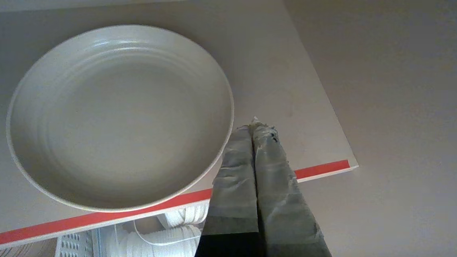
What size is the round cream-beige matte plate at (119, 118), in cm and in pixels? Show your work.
True size ~ 20.1 cm
Edge pixels: (7, 118), (232, 118)
Size in the image = 232 - 7 = 225 px
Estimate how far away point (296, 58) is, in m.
0.325
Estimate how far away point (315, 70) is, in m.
0.311
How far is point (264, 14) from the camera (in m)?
0.353
